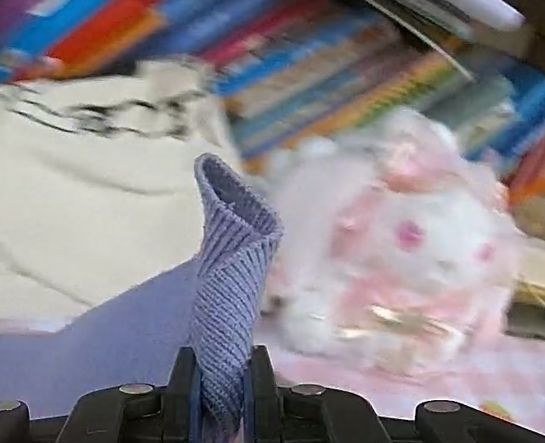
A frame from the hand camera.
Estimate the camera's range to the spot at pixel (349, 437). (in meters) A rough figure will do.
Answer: About 0.09 meters.
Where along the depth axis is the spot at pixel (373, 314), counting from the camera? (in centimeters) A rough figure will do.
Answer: Roughly 42 centimeters from the viewpoint.
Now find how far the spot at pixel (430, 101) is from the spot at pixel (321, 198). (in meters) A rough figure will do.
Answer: Estimated: 0.18 meters.
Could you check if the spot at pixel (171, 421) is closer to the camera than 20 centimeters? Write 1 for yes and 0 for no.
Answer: 1
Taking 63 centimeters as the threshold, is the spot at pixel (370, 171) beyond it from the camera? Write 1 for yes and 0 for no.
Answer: 0
